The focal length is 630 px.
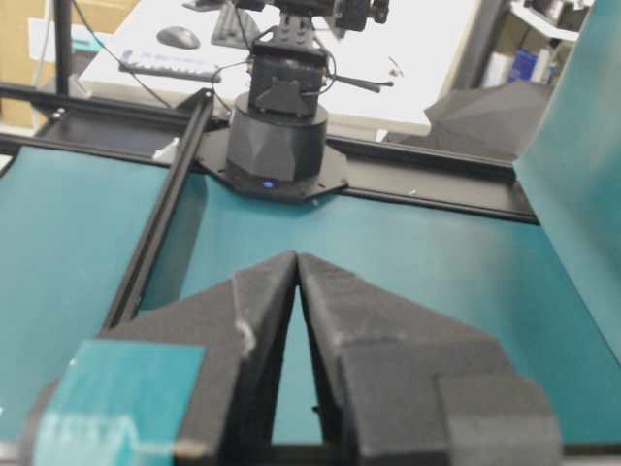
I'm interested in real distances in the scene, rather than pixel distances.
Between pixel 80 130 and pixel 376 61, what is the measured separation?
0.902m

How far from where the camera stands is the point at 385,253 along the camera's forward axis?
725mm

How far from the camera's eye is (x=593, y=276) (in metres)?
0.722

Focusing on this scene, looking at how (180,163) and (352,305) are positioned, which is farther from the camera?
(180,163)

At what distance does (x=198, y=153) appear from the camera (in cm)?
83.7

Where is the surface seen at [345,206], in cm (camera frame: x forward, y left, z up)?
(80.3, -5.0, 4.6)

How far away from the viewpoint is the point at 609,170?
73.3 centimetres

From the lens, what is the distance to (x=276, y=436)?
476 mm

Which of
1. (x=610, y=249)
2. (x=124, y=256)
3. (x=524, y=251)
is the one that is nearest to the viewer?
(x=124, y=256)

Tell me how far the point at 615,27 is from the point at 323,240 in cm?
43.7

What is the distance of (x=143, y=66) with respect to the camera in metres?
1.151

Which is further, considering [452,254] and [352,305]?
[452,254]

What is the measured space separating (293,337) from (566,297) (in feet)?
1.109

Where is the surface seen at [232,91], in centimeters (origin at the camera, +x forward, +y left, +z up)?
(110.0, 12.9, 26.2)

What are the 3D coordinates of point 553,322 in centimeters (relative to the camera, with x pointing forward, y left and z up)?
(67.0, -26.3, -8.6)

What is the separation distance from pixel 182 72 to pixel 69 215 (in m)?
0.564

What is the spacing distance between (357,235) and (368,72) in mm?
839

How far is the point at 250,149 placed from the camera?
31.70 inches

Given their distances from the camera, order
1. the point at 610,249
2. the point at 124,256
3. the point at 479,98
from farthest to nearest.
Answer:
the point at 479,98 → the point at 610,249 → the point at 124,256

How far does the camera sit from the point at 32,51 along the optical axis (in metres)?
2.166

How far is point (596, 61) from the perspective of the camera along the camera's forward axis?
2.629ft

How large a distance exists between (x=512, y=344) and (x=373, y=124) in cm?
73.4
